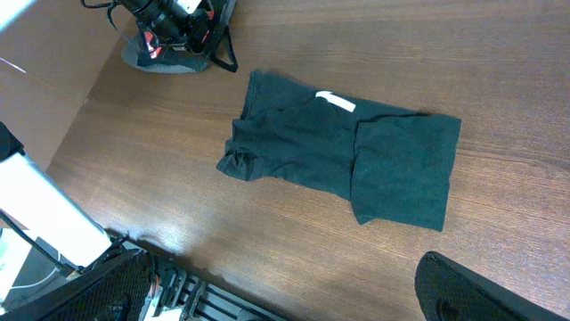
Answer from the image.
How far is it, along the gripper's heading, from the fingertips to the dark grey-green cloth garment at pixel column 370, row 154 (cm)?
Roughly 35.9 cm.
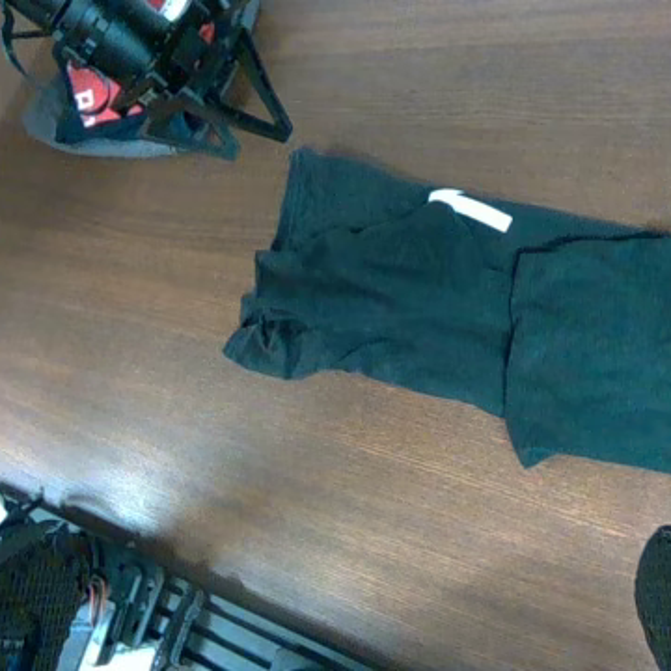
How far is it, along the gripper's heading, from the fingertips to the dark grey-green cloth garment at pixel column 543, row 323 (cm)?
Roughly 35.9 cm.
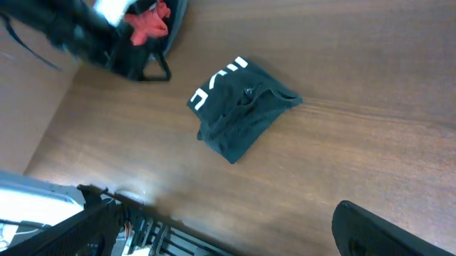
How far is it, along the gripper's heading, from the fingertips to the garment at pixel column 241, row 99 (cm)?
Roughly 42.7 cm.
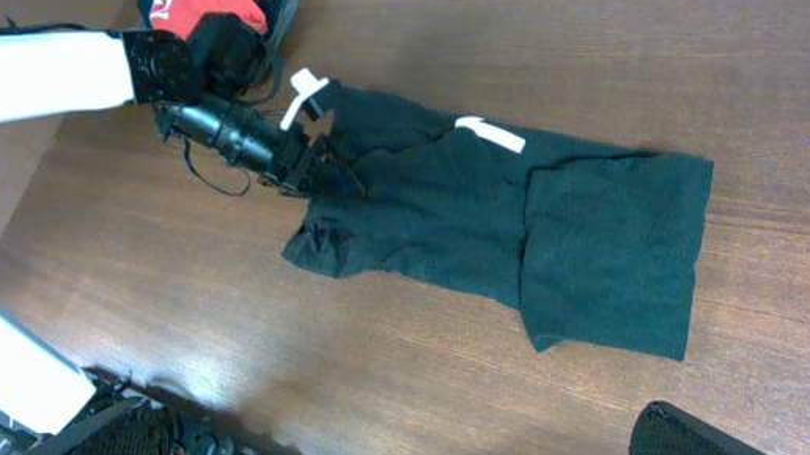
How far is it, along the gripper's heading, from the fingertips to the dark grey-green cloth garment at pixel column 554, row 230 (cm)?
Roughly 35.9 cm.
